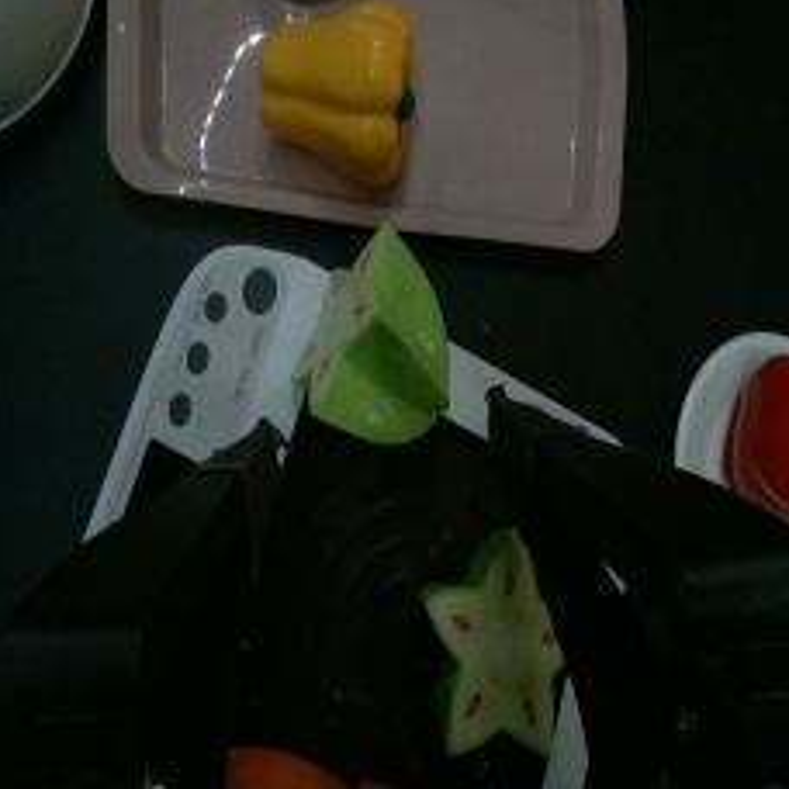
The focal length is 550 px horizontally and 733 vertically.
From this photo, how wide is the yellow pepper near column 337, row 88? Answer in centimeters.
around 5.8 centimeters

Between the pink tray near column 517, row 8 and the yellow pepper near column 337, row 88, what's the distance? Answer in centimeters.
around 11.7 centimeters

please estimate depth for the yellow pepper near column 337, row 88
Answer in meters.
around 0.203 meters

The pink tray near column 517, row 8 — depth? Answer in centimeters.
around 26.5 centimeters

